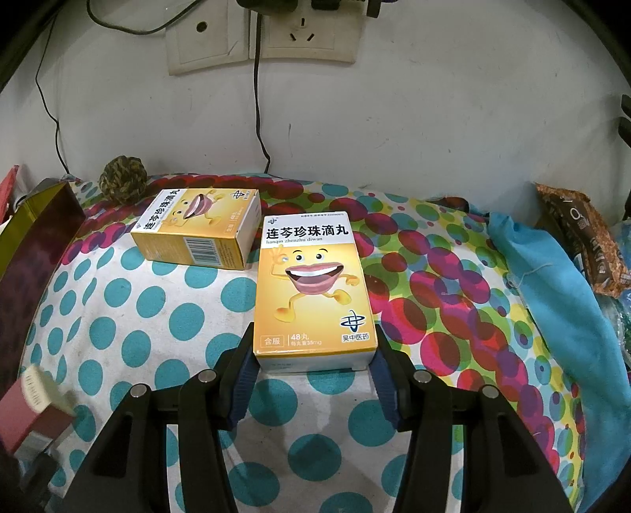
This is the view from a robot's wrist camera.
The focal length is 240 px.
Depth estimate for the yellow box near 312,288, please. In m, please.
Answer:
around 0.110 m
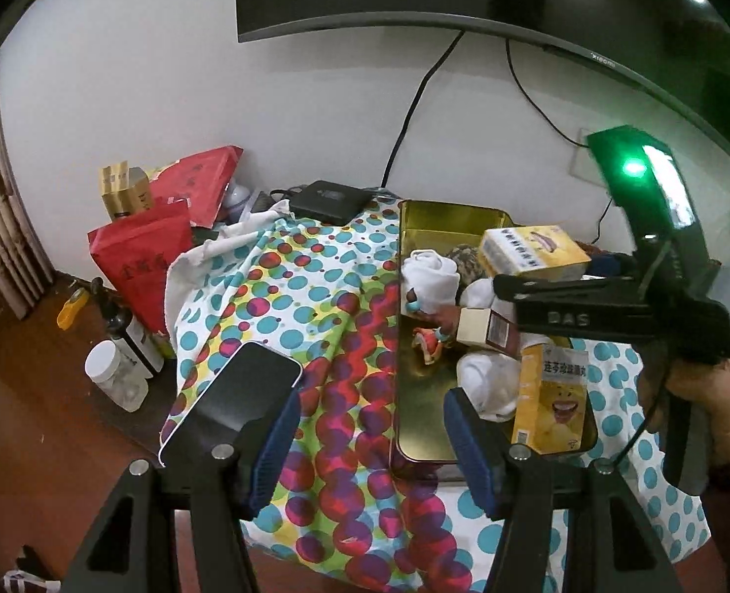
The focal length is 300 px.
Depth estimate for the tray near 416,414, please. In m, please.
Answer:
around 0.231 m
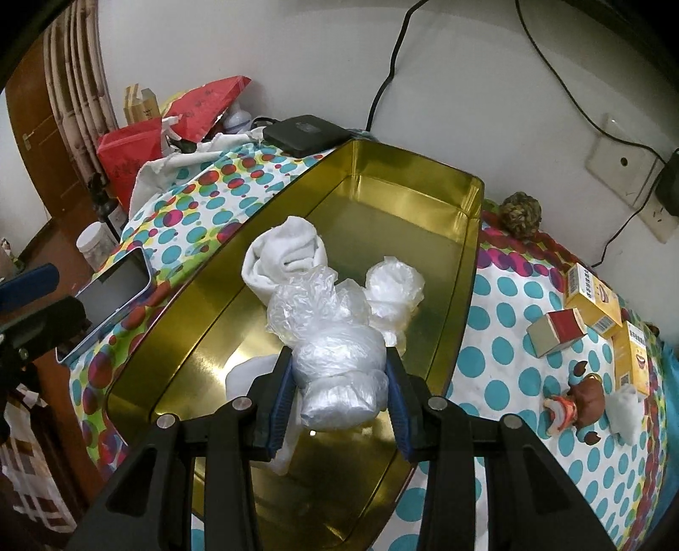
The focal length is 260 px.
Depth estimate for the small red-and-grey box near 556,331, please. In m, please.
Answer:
around 0.148 m
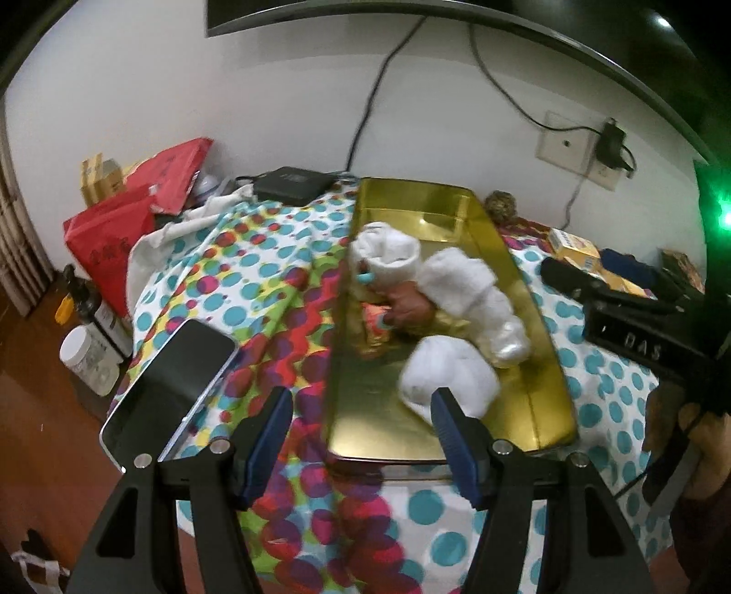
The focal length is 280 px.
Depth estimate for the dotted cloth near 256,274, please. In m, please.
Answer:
around 0.281 m
